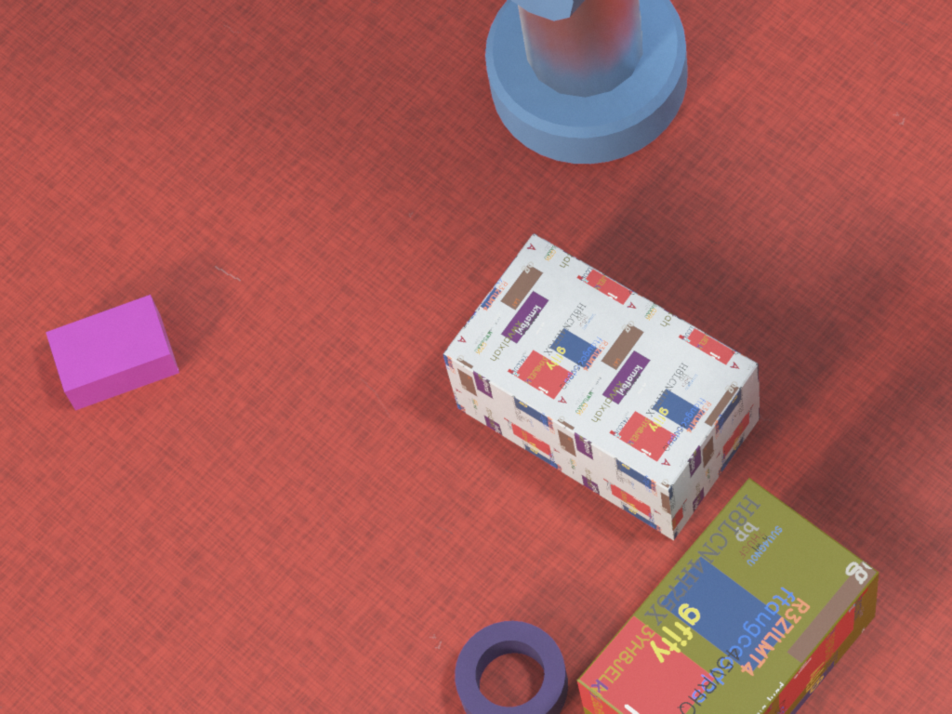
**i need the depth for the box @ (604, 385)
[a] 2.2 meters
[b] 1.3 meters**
[b]

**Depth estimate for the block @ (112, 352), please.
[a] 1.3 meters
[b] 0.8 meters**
[a]

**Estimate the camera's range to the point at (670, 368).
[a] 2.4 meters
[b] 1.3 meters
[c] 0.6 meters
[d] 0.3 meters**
[b]

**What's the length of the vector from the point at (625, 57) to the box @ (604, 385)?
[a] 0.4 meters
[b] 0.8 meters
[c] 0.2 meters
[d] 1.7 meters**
[c]

